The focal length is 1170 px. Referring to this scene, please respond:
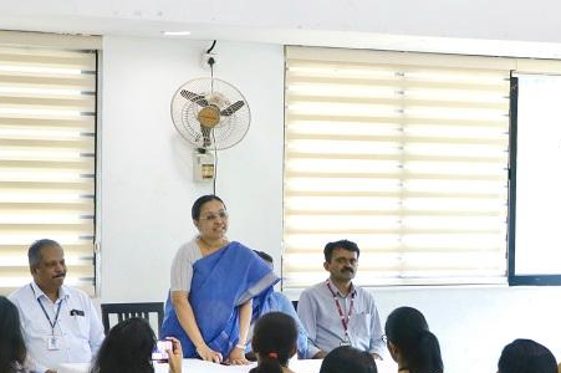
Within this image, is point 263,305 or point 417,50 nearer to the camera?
point 263,305

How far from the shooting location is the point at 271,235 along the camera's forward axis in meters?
7.28

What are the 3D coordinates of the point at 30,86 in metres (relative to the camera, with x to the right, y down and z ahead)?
(-1.44, -0.58, 6.82)

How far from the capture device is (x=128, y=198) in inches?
275

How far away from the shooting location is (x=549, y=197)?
828 centimetres

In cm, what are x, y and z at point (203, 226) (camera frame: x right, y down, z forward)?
(-39, 21, 601)

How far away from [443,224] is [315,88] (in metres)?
1.27

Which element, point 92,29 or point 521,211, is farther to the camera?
point 521,211

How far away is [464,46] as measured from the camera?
24.2ft

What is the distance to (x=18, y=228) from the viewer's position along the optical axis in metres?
6.80

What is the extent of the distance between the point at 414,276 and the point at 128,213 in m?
1.99

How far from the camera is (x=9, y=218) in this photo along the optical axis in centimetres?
680

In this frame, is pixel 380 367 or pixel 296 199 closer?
pixel 380 367

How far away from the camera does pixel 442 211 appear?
776cm

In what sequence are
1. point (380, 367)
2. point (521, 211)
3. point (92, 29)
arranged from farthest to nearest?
point (521, 211) → point (92, 29) → point (380, 367)

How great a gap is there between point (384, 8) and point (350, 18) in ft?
0.76

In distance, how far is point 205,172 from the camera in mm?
7044

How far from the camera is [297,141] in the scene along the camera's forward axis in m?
7.42

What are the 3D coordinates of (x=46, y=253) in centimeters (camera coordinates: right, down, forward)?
(-109, 31, 549)

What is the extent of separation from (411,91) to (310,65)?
0.72 metres

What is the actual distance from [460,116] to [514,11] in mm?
918

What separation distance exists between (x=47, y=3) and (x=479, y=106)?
3.09 meters

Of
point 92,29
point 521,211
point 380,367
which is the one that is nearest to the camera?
point 380,367
